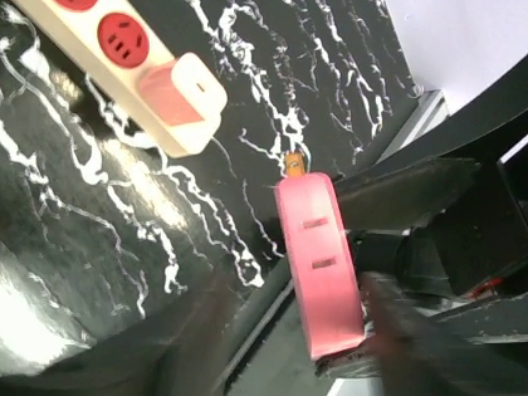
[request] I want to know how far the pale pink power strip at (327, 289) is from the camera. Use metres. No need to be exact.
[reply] roughly 0.14 metres
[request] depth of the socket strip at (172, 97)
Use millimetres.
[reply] roughly 316 millimetres
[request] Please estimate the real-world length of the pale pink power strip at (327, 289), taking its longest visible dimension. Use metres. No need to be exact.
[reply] roughly 0.05 metres
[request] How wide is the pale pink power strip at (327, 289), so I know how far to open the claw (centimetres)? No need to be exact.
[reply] roughly 2 centimetres
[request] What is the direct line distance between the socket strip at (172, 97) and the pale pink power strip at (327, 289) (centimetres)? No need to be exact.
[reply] roughly 22 centimetres
